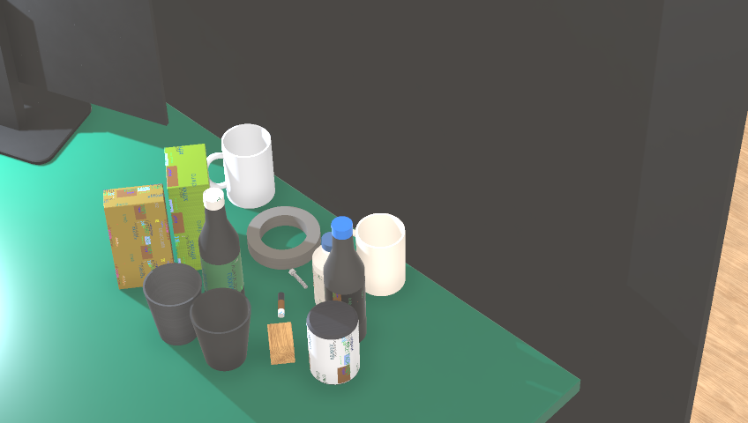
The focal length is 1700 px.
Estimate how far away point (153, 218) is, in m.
2.519
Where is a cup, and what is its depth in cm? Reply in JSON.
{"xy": [222, 327], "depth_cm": 252.2}
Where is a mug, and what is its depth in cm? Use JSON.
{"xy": [246, 166], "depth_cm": 266.8}
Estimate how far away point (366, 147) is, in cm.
315.2
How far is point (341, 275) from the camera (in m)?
2.423
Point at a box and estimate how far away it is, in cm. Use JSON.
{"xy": [138, 232], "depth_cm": 253.3}
